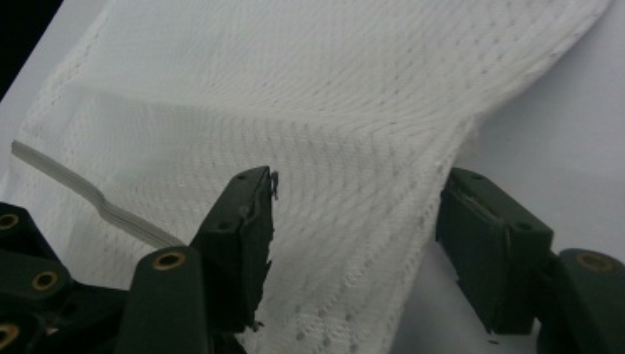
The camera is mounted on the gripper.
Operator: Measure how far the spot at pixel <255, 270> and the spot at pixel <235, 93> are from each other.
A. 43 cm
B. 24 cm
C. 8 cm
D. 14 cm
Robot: D
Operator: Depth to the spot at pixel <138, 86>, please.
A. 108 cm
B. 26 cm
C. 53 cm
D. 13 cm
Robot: B
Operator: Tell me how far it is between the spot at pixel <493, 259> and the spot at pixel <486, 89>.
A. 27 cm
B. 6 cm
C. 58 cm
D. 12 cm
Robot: B
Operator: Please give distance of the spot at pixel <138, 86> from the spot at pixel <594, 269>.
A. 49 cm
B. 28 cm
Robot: B
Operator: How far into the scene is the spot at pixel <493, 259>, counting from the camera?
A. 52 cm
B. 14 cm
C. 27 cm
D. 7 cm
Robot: D
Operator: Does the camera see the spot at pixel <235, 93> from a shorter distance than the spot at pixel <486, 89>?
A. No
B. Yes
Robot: A
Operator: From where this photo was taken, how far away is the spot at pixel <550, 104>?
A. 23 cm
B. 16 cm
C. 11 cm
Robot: C
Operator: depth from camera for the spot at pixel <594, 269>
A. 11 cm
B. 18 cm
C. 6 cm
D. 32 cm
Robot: C
